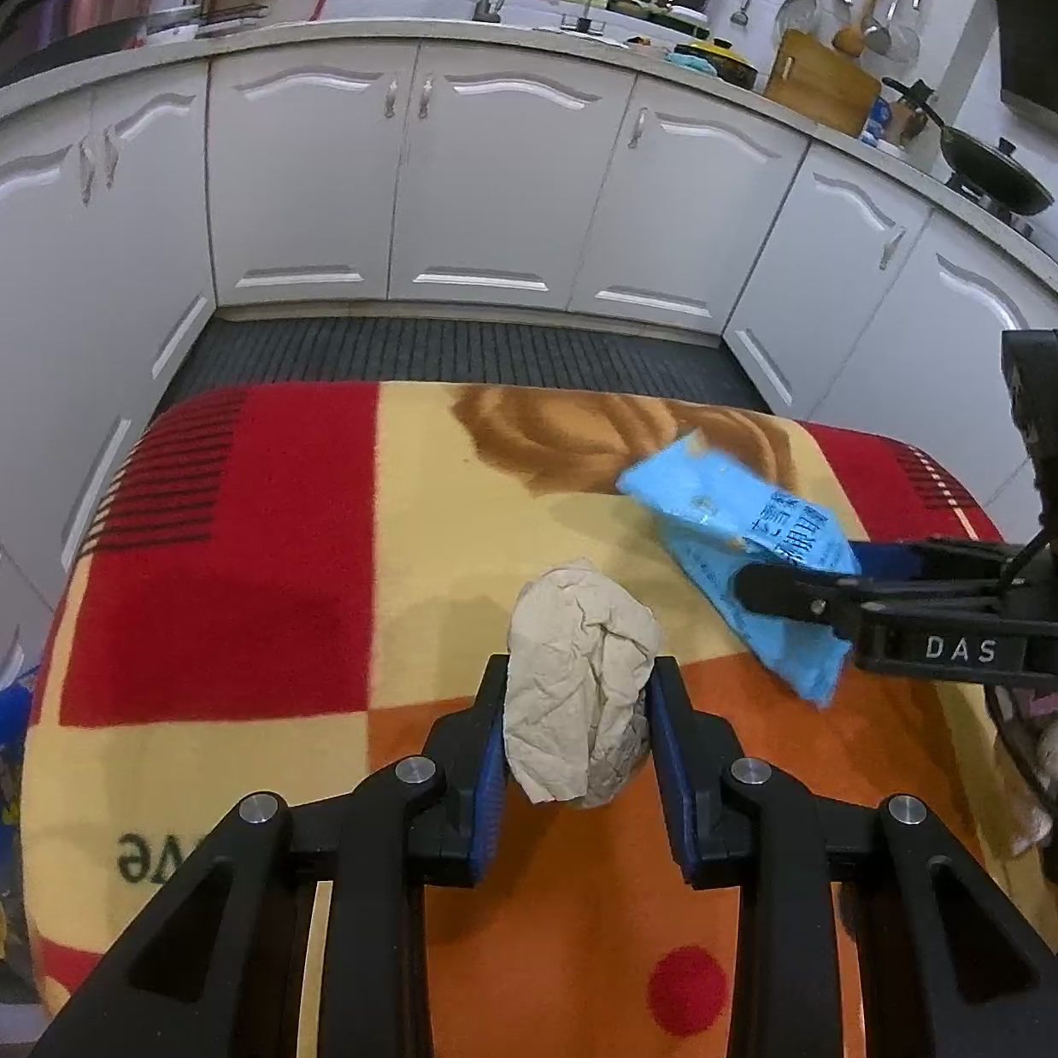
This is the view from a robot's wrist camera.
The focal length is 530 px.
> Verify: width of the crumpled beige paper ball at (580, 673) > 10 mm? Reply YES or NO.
YES.
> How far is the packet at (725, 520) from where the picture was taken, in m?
0.190 m.
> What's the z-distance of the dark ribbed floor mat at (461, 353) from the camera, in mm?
1145 mm.
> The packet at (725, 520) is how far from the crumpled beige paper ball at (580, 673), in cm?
11.0 cm.
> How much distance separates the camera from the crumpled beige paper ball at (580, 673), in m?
0.101 m.
